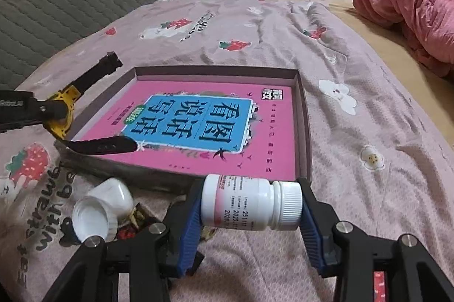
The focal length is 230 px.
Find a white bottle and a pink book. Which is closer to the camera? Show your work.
White bottle: pixel (250, 202), depth ~ 9.8 cm
Pink book: pixel (195, 127), depth ~ 28.1 cm
Compare the depths: 9.8 < 28.1
Closer: white bottle
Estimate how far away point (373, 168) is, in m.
0.23
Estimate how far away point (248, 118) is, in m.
0.30
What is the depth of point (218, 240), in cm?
17.6
